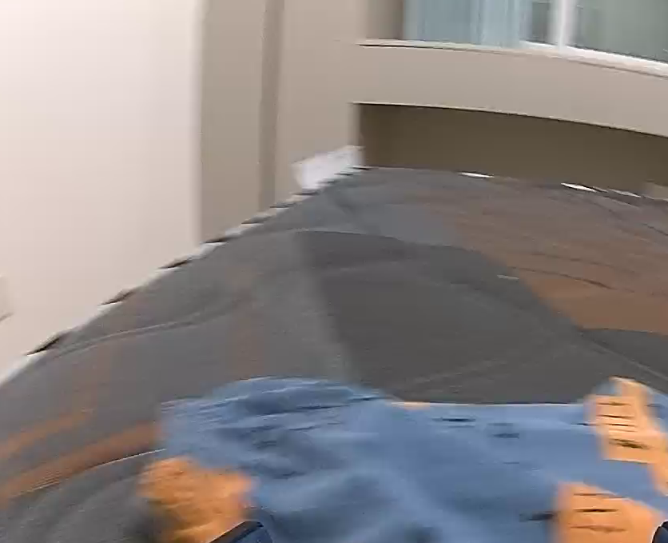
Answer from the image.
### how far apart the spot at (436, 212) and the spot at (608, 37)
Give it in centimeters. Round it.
I get 193 centimeters.

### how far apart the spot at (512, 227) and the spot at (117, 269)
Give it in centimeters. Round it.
I get 128 centimeters.

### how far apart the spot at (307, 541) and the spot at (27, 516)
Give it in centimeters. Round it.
I get 15 centimeters.

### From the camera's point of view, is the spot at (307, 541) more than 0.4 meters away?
No.

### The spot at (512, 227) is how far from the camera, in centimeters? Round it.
Estimated at 83 centimeters.

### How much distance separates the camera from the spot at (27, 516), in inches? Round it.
Estimated at 10 inches.

